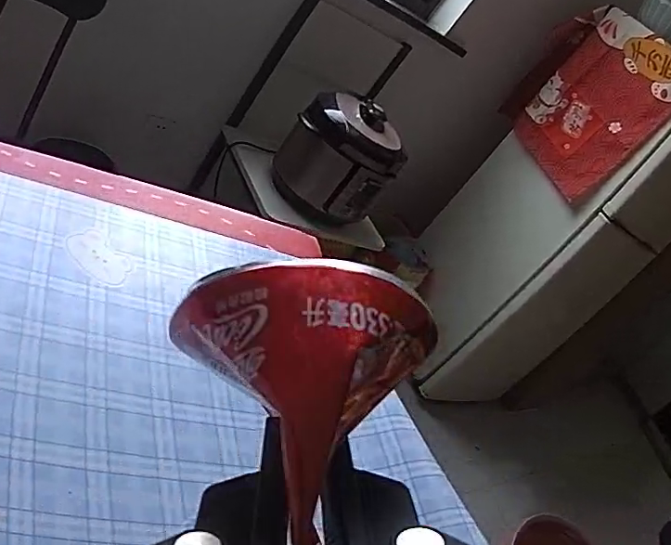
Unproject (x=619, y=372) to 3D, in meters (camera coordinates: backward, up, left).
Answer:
(-3.146, -0.591, -1.741)

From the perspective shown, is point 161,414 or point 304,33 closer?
point 161,414

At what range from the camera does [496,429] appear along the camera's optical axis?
2.026 metres

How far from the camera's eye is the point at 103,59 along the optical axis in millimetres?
1213

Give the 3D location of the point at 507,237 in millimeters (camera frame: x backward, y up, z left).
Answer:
(-1698, 110, -527)

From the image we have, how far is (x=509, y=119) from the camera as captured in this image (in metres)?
1.849

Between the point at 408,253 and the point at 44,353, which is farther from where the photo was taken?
the point at 408,253

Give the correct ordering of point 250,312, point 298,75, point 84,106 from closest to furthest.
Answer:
1. point 250,312
2. point 84,106
3. point 298,75

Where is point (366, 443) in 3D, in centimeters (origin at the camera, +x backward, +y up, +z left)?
(-48.2, -14.8, -2.8)

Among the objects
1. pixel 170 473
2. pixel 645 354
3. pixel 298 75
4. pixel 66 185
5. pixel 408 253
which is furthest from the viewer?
pixel 645 354

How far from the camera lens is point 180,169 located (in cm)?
157.2

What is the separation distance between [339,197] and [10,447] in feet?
3.548

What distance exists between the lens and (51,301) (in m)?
0.403

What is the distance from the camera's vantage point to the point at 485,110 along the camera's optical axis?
1.817 metres

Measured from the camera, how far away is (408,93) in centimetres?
165.7

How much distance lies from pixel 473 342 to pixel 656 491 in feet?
5.830

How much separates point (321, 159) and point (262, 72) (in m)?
0.341

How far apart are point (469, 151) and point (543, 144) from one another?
351 mm

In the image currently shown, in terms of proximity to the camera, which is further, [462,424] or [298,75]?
[462,424]

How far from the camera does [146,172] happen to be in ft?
5.004

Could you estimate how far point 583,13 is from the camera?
5.276 feet

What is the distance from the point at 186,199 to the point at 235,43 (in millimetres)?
890

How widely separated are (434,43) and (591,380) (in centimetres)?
217.4
